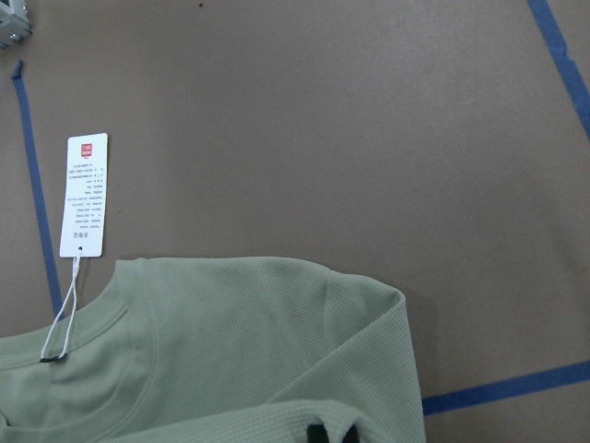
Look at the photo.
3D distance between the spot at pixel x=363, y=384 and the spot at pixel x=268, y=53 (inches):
9.5
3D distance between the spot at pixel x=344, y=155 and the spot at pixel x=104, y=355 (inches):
9.2
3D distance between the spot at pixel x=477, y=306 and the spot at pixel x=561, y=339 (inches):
1.8
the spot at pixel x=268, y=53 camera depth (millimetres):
317
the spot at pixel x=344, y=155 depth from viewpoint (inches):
11.5
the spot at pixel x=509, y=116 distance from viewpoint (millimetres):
264
